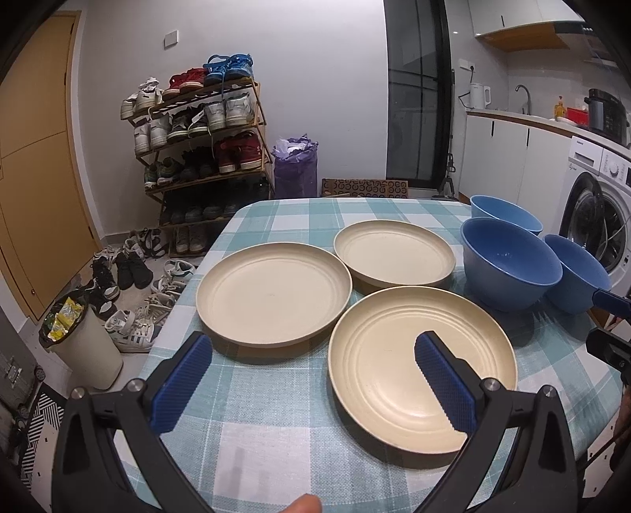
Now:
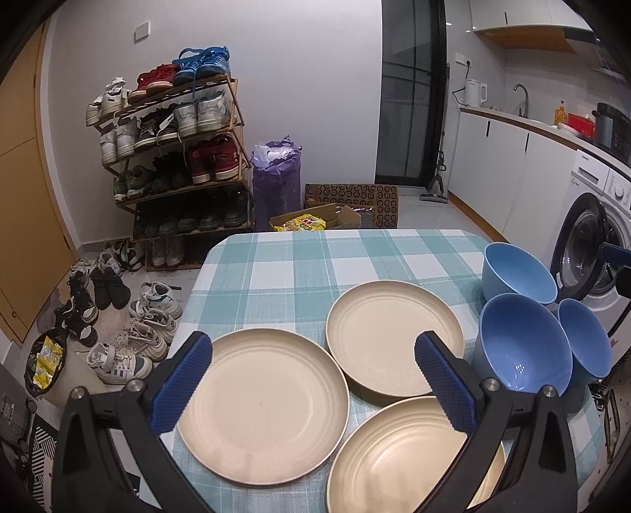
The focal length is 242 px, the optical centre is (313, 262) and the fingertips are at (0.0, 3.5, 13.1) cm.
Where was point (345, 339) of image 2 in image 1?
[350, 259]
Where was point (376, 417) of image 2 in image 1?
[377, 296]
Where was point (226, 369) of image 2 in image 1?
[245, 273]
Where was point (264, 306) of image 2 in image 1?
[282, 238]
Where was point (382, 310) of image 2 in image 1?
[383, 242]
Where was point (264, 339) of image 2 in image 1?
[280, 251]
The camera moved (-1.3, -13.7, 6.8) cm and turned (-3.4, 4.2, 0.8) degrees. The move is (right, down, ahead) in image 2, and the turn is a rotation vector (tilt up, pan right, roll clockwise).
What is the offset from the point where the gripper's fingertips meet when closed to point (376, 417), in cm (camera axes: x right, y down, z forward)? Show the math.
Same point in image 1: (377, 296)
Lens distortion: too large to triangulate
Depth by eye ~ 20.4 cm
Right of the camera ~ 6.4 cm
Down from the camera ~ 15.8 cm
Offset = (right, down, depth) - fingertips = (6.4, 15.8, 20.4) - (0.0, 3.5, 13.1) = (6.4, 12.3, 7.3) cm
Would closing now pinch that exact spot? no
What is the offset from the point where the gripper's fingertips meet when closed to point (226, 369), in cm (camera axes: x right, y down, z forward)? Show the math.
Same point in image 1: (245, 273)
Lens distortion: too large to triangulate
Depth by eye ~ 26.7 cm
Right of the camera ~ -10.9 cm
Down from the camera ~ 13.3 cm
Offset = (right, down, depth) - fingertips = (-10.9, 13.3, 26.7) - (0.0, 3.5, 13.1) = (-10.9, 9.8, 13.6) cm
Would closing now pinch that exact spot? no
